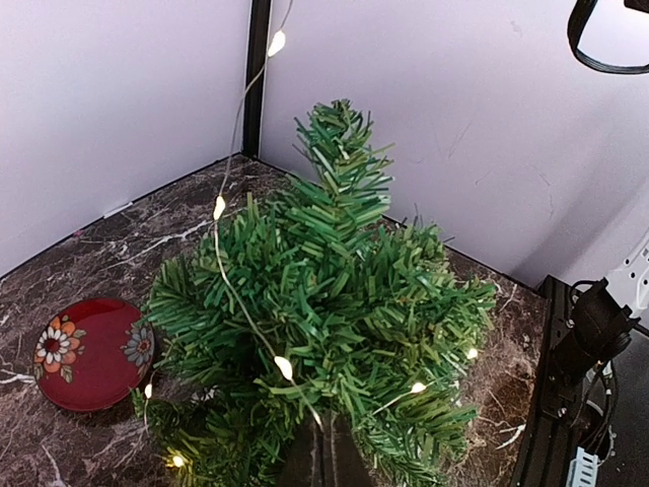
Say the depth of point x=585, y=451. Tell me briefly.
The range from the camera to point x=585, y=451 is 29.2 centimetres.
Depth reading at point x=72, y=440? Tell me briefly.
Along the camera's viewing axis, point x=72, y=440 is 25.5 centimetres out.
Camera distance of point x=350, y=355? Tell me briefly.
The range from the camera to point x=350, y=355 is 12.6 centimetres.
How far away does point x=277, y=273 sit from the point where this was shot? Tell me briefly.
The camera sees point x=277, y=273 at a depth of 13.7 centimetres.
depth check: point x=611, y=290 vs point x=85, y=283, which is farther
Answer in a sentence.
When point x=611, y=290 and point x=85, y=283 are compared by camera distance, the farther is point x=85, y=283.
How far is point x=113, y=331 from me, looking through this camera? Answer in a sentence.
The distance from the camera to point x=113, y=331 comes out to 36.0 centimetres.
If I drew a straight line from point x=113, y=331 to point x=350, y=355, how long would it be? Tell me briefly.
The Euclidean distance from point x=113, y=331 to point x=350, y=355 measures 35.3 centimetres.
